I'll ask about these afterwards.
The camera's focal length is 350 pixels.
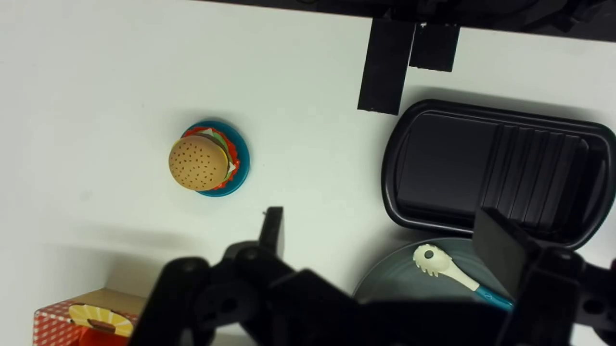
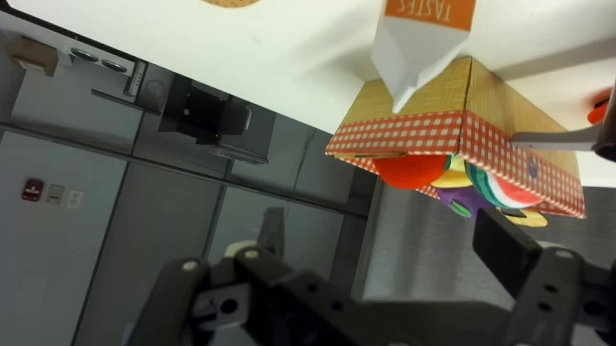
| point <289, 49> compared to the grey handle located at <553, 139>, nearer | the grey handle located at <553, 139> |
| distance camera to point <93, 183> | 2197 millimetres |
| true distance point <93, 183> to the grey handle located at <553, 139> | 2464 millimetres |
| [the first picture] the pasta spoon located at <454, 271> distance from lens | 445 millimetres |
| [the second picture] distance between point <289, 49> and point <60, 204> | 2297 millimetres |
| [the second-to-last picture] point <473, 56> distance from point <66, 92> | 521 millimetres |
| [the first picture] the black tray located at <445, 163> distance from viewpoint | 434 millimetres |
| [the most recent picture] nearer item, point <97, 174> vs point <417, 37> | point <417, 37> |
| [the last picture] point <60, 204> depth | 2124 millimetres |
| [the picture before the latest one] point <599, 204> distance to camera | 400 millimetres |
